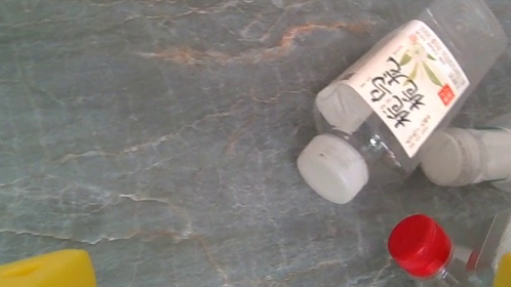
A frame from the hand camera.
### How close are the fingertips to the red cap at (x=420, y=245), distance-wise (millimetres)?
145 millimetres

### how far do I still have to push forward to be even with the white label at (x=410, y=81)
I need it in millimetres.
168 millimetres

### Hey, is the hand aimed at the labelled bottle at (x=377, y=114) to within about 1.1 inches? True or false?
false

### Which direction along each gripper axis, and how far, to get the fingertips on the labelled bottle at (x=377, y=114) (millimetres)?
right by 48 millimetres, down by 26 millimetres, forward by 143 millimetres

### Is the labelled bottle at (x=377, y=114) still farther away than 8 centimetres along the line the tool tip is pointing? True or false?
true

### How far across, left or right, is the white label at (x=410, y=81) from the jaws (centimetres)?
right by 7.2 centimetres

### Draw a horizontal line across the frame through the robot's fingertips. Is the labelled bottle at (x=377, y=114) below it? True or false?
false

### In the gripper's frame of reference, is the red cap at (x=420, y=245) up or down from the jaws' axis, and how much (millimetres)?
down by 83 millimetres

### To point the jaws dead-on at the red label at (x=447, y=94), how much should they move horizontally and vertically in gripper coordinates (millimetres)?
right by 100 millimetres, down by 27 millimetres

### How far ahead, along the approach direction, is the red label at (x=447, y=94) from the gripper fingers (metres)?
0.176 metres

